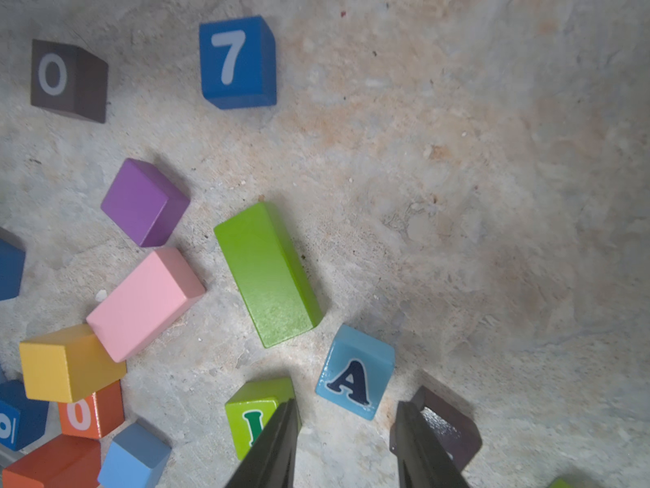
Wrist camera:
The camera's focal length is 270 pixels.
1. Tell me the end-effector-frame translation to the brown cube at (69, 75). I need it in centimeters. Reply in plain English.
It needs 14.5 cm to the left, 10.3 cm up and 10.2 cm forward.
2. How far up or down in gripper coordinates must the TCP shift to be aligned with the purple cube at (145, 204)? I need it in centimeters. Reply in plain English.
For the arm to point straight at the purple cube at (145, 204), its up/down shift in the tool frame is 4.8 cm up.
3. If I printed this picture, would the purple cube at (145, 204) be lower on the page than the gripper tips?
No.
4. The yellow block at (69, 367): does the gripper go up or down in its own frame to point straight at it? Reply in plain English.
To aim directly at the yellow block at (69, 367), the end effector must shift, in its own frame, down.
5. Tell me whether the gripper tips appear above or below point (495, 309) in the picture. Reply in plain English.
The gripper tips appear below point (495, 309) in the picture.
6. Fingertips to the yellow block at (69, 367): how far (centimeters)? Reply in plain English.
Close to 15.2 cm.
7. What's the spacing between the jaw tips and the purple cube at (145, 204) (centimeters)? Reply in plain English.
My estimate: 13.6 cm.
